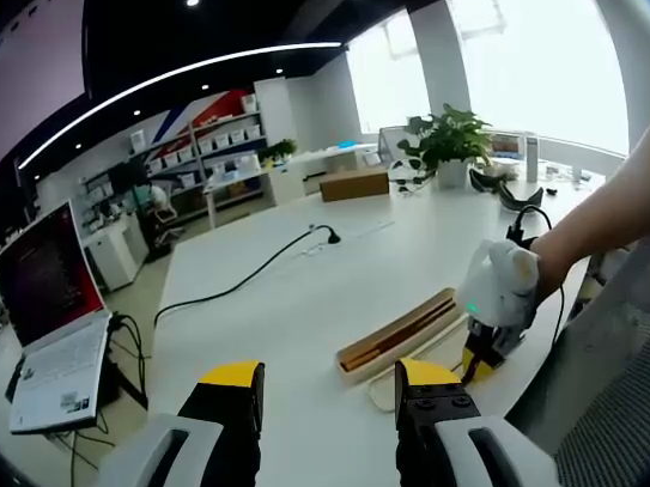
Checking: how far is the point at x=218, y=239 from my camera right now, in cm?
About 97.9 centimetres.
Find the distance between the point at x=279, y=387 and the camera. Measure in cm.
Close to 32.6 centimetres.
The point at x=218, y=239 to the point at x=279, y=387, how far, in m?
Somewhere around 0.784 metres.
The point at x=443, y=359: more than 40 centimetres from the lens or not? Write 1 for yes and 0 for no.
0
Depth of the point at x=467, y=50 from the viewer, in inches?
Roughly 75.9 inches from the viewpoint.
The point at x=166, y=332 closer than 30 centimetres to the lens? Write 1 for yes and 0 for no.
0
